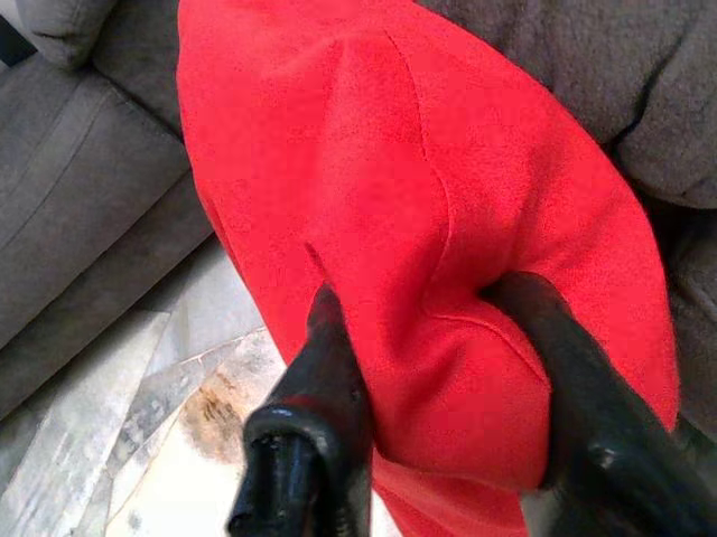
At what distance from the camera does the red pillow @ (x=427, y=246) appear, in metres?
0.069 m
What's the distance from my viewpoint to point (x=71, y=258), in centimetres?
77.6 cm
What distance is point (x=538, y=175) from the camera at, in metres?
0.091 m
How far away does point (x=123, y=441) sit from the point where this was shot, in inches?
34.3 in
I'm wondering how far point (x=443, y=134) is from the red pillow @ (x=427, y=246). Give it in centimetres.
2.6 cm
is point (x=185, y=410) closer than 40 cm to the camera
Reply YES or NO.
NO
